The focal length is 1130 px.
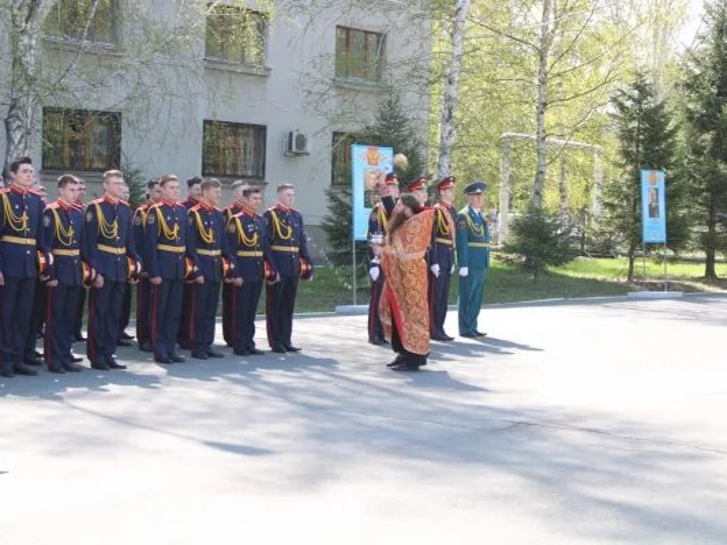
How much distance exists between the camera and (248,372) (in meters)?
11.2

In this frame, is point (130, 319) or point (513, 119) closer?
point (130, 319)

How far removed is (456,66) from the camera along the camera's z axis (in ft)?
71.2

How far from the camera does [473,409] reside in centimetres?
931

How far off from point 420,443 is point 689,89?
78.1 ft

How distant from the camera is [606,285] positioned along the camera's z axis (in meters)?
25.9

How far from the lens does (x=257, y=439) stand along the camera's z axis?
25.9 ft

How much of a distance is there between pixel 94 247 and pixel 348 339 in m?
4.15

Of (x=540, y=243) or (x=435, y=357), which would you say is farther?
(x=540, y=243)

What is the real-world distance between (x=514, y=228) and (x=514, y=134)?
6.07 metres

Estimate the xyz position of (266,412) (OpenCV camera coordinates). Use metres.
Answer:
(-0.77, 1.11, 8.97)

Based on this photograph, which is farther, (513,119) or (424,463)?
(513,119)

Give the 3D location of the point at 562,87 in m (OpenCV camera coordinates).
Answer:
(5.53, -5.13, 31.54)

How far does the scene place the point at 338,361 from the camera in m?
12.1

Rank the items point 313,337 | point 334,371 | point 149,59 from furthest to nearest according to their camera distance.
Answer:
point 149,59, point 313,337, point 334,371

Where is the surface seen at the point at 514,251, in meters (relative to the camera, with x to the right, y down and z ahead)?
(3.28, -0.46, 24.58)

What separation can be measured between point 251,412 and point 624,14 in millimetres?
22220

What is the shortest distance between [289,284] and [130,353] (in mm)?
1936

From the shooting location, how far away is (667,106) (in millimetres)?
28454

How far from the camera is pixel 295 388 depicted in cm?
1018

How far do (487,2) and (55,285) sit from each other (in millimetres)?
19170

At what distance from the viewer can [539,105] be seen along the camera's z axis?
27456 millimetres

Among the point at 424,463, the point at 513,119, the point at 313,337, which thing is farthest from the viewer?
the point at 513,119
